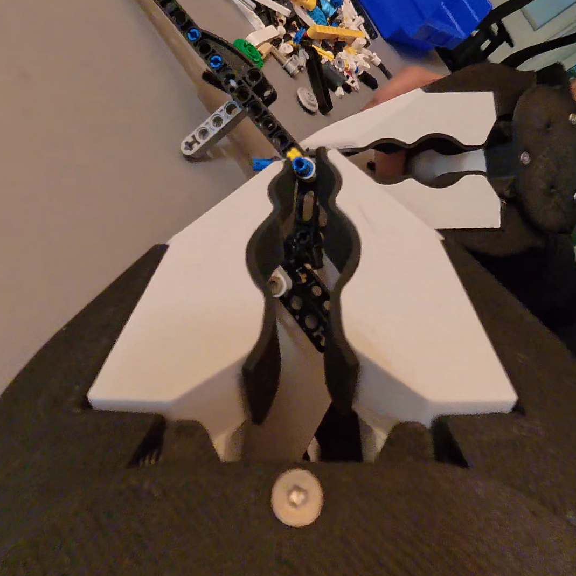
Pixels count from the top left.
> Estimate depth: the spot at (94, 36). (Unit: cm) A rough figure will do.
17 cm
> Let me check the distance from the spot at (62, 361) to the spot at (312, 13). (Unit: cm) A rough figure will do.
33 cm
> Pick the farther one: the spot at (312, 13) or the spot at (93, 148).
the spot at (312, 13)
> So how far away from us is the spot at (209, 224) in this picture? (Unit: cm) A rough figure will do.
10 cm
